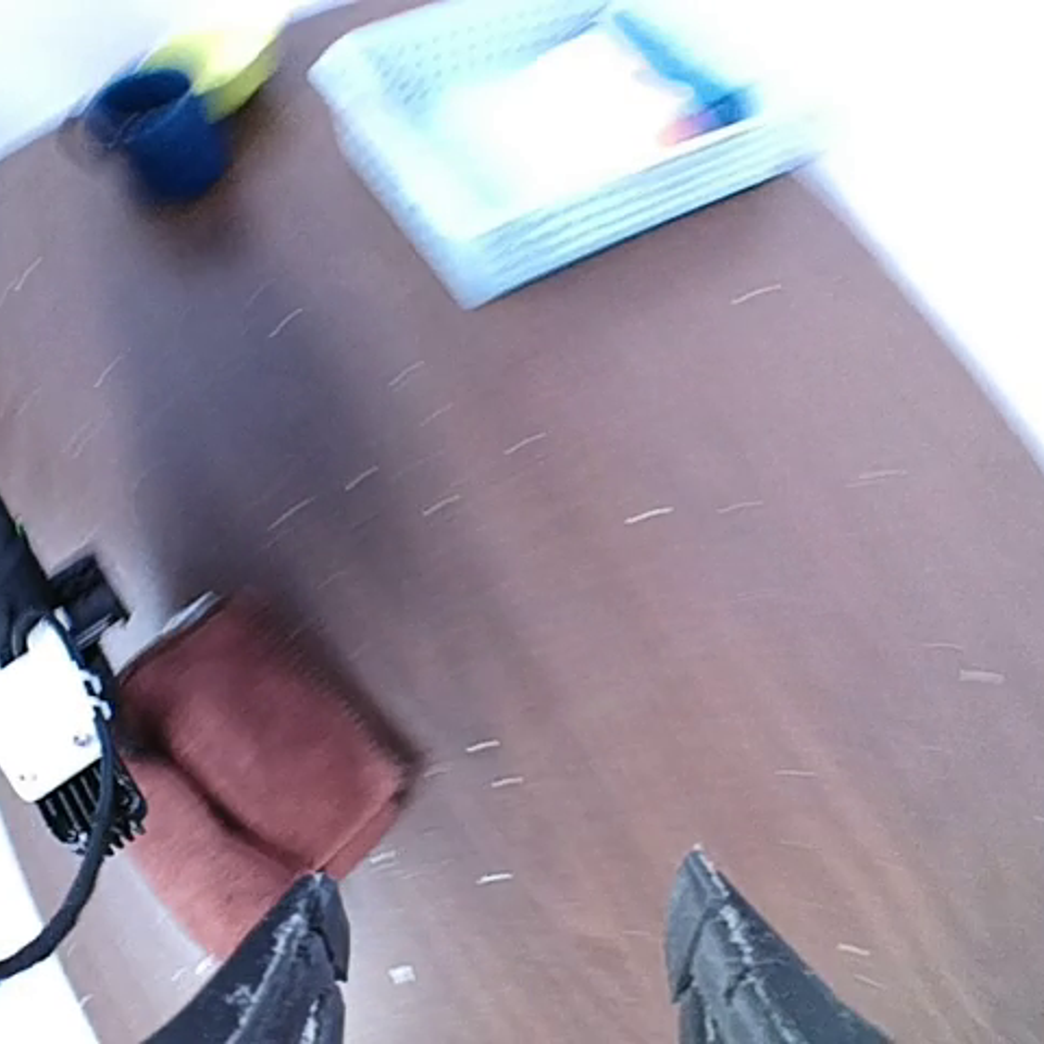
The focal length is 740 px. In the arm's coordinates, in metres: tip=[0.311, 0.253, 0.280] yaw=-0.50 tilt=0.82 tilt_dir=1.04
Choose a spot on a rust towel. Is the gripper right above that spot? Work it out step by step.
Rust towel: at (257, 762)
Spot straight below the gripper: (490, 843)
Error right in the image ≈ -0.114 m
Error up in the image ≈ 0.037 m
Image right, in the arm's axes = (cos(yaw), sin(yaw)) = (cos(-0.50), sin(-0.50)) = (0.878, -0.479)
Image up, in the arm's axes = (-sin(yaw), cos(yaw)) = (0.479, 0.878)
Move = error right × image right + error up × image up = -0.114 × (0.878, -0.479) + 0.037 × (0.479, 0.878) = (-0.082, 0.087) m
New position = tip + move = (0.311, 0.253) + (-0.082, 0.087) = (0.229, 0.340) m
Length of the move = √((-0.082)² + 0.087²) = 0.120 m
Lined up (within 0.02 m)? 0.120 ≥ 0.02, so no
